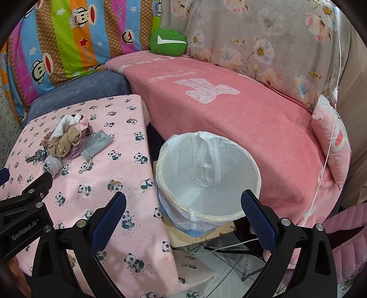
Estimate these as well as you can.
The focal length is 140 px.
Which is closer to where the photo was taken from, the point at (150,240) or the white plastic bag at pixel (206,174)?
(A) the white plastic bag at pixel (206,174)
(B) the point at (150,240)
B
I'd like to know which is nearer the camera: the point at (281,195) or the point at (153,59).
(A) the point at (281,195)
(B) the point at (153,59)
A
Estimate how far from the lens the point at (145,163) is.
(A) 31.3 cm
(B) 15.1 cm
A
Which is closer to where the photo was taken from, the point at (111,218) or the point at (74,109)?
(A) the point at (111,218)
(B) the point at (74,109)
A
Give me the range from the camera to the point at (110,156).
(A) 31.4 cm
(B) 58.9 cm
A
